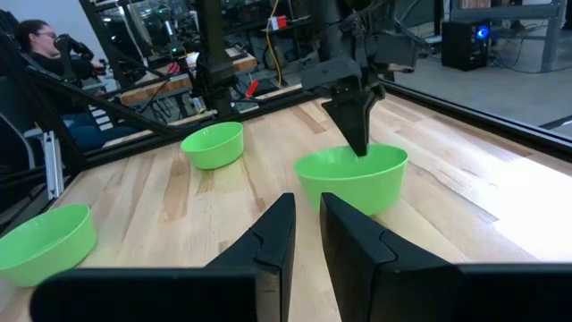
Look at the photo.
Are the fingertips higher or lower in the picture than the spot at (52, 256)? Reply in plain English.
In the picture, the fingertips appear higher than the spot at (52, 256).
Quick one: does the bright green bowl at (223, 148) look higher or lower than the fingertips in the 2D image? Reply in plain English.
In the 2D image, the bright green bowl at (223, 148) appears higher than the fingertips.
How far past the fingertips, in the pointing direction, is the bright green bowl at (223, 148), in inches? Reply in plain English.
Along the tool axis, the bright green bowl at (223, 148) sits beyond the tool tip by 15 inches.
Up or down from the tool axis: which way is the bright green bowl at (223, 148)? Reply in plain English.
In the gripper frame, the vertical direction toward the bright green bowl at (223, 148) is down.
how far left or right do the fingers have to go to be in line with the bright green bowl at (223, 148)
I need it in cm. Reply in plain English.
The lateral offset of the bright green bowl at (223, 148) from the gripper fingertips is 12 centimetres to the left.
